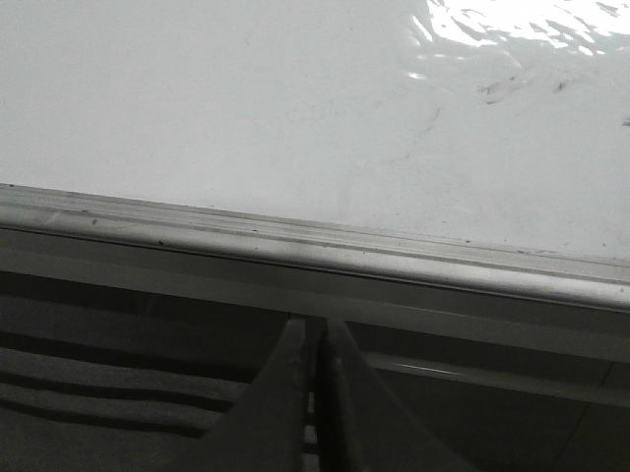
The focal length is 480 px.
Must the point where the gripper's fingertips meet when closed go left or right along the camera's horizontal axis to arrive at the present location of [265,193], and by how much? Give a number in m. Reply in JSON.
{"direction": "left", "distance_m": 0.024}

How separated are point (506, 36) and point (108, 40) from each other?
195mm

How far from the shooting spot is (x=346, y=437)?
0.07m

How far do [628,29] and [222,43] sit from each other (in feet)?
0.62

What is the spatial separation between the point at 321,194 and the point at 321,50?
7.1 centimetres

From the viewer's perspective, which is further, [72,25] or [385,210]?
[72,25]

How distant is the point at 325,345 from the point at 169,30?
204mm

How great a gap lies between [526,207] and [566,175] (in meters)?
0.02

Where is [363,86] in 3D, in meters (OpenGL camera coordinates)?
(0.023, 0.063, -0.233)

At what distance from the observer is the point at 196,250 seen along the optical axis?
22.8cm

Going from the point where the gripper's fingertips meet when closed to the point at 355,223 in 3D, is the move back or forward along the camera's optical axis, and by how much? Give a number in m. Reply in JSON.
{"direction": "forward", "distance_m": 0.111}

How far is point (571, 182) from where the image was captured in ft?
0.72

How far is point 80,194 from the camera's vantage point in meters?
0.24

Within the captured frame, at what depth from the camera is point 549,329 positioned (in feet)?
0.74

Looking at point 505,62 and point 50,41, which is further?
point 50,41

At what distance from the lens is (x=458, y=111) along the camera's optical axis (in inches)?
8.95

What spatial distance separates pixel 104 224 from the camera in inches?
9.15

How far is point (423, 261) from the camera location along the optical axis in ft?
0.72

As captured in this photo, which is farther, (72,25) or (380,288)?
(72,25)

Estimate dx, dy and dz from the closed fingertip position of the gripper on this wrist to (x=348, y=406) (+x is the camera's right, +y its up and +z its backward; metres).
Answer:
(0.006, 0.003, 0.039)

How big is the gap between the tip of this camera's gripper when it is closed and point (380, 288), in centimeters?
11.6

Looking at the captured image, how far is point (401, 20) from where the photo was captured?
0.23 m

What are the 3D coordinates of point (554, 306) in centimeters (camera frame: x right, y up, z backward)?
(10.7, -4.0, -21.9)

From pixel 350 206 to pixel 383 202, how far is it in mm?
15

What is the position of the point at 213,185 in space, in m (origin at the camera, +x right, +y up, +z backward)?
(-0.050, 0.015, -0.236)
